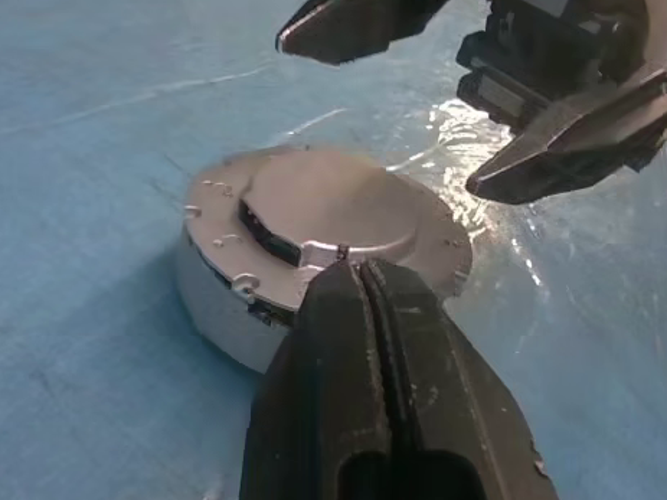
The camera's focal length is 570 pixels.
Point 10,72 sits 0.262 metres from the camera.
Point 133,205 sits 0.221 metres from the camera.
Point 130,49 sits 0.317 metres from the camera.
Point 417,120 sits 0.378 metres from the camera.
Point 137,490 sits 0.143 metres from the camera.
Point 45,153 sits 0.226 metres from the camera.
